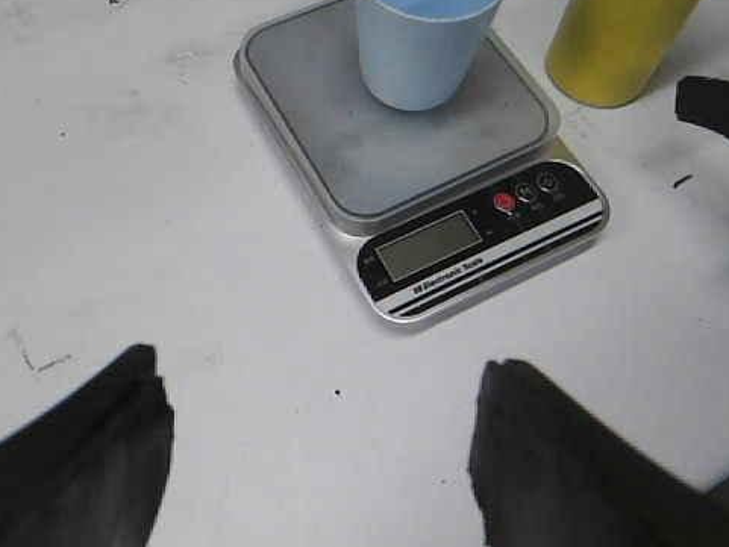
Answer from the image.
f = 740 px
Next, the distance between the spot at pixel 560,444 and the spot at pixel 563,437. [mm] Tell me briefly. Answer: 1 mm or so.
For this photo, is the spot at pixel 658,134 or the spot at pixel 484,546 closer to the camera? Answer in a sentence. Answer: The spot at pixel 484,546 is in front.
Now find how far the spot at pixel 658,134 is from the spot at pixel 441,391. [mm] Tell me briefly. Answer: Best guess: 218 mm.
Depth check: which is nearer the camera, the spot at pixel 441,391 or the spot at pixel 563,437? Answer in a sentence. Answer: The spot at pixel 563,437 is in front.
